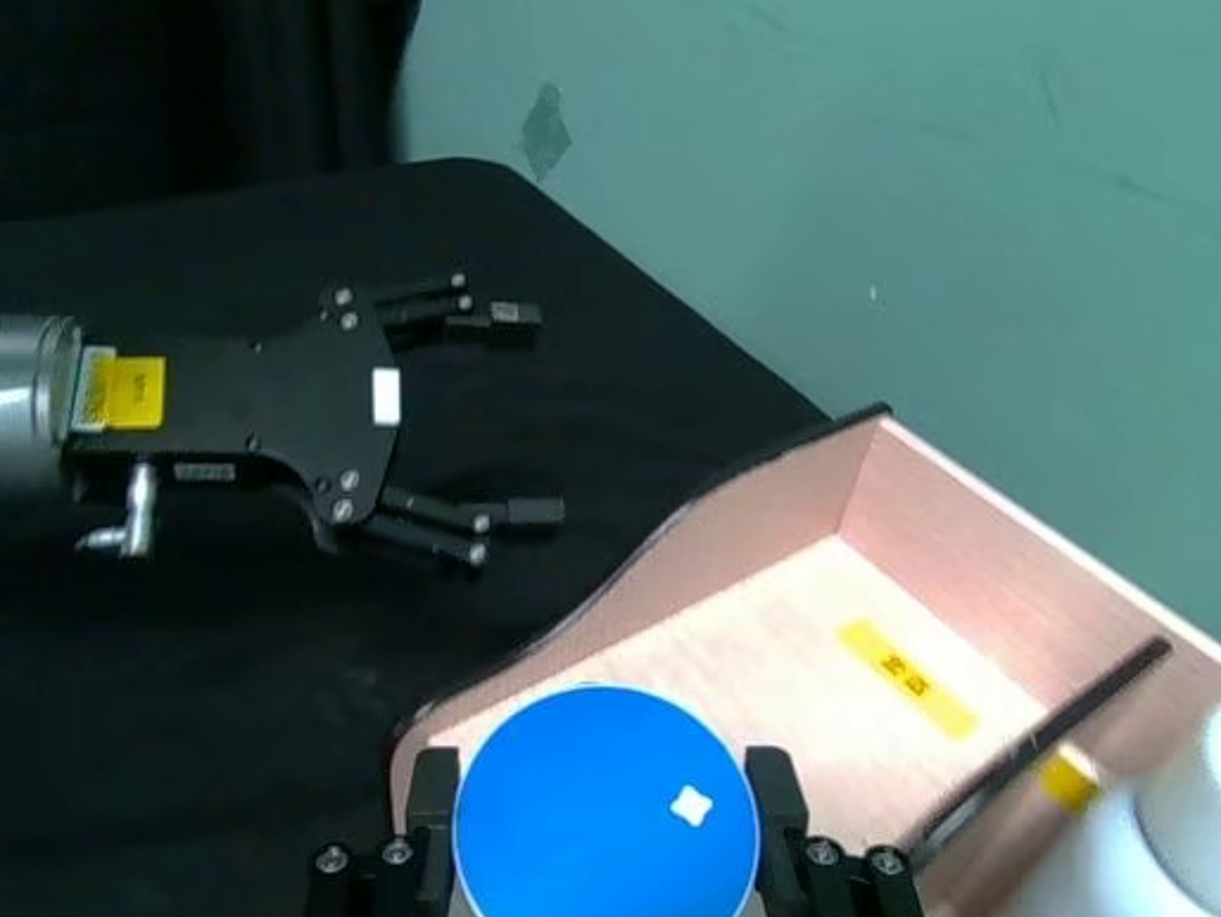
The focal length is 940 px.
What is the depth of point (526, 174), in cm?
78.4
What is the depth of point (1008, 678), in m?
0.301
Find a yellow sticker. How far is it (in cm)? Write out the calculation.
Position in the image: (134, 390)
Opposite edges: (85, 391), (164, 395)
Span in the image = √((164 − 85)² + (395 − 391)²) = 79 px
Real span ≈ 2.2 cm
Distance = focal length × real span / span in the image = 940 × 2.2 / 79 = 26.2 cm
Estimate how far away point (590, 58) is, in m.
0.661
